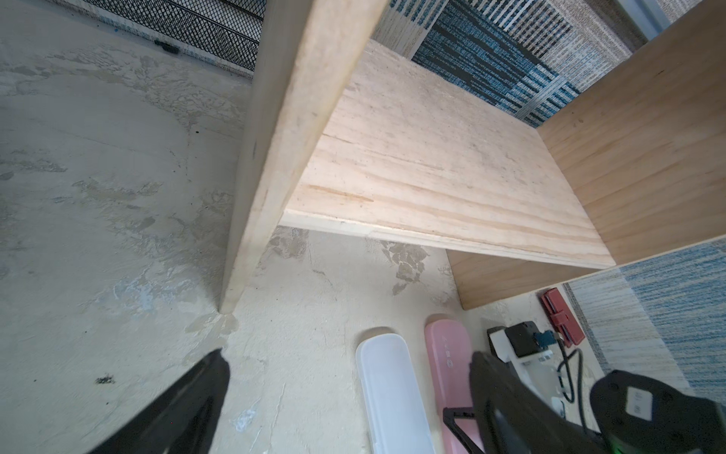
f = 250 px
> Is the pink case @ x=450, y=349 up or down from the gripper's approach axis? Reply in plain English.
To aim directly at the pink case @ x=450, y=349, the end effector must shift, in its own frame, down.
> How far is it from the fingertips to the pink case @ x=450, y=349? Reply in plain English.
The gap between the jaw tips and the pink case is about 35.0cm.
